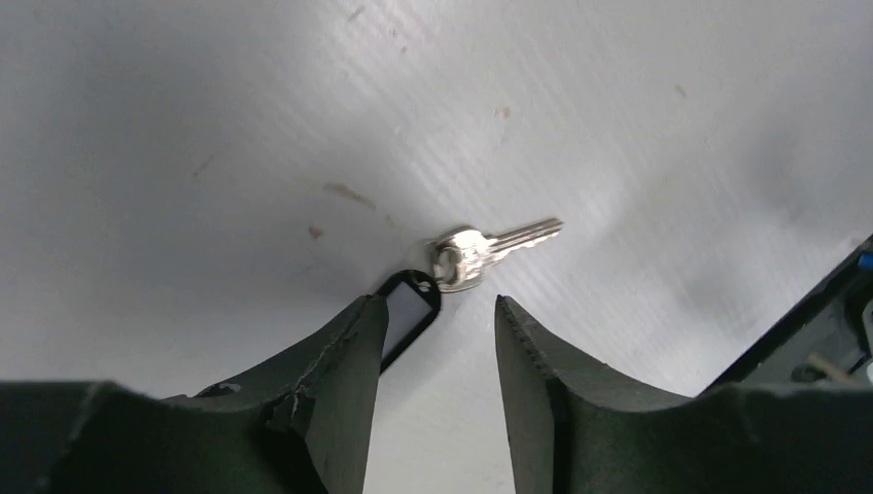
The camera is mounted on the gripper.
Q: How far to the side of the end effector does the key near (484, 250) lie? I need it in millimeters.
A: Right 17 millimeters
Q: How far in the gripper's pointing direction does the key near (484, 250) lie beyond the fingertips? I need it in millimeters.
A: 22 millimeters
